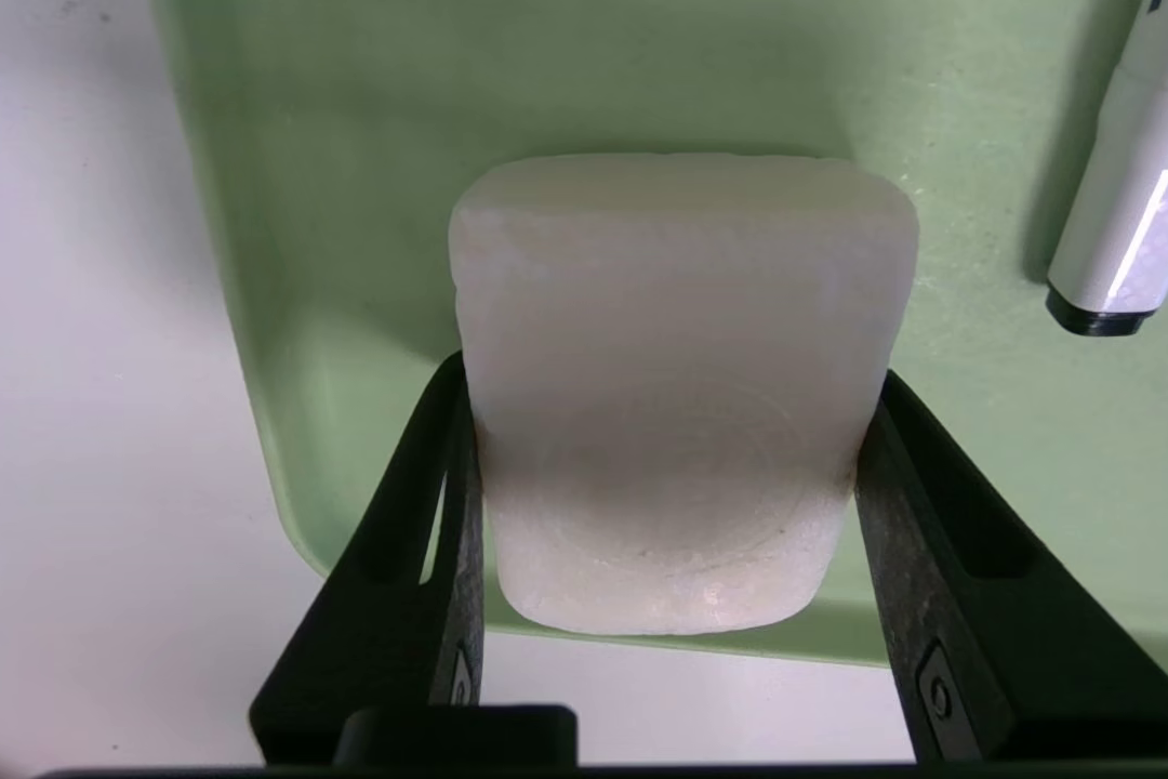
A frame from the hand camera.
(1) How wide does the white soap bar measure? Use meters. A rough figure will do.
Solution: 0.06m
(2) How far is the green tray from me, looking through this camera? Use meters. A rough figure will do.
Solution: 0.10m
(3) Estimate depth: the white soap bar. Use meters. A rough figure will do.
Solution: 0.09m
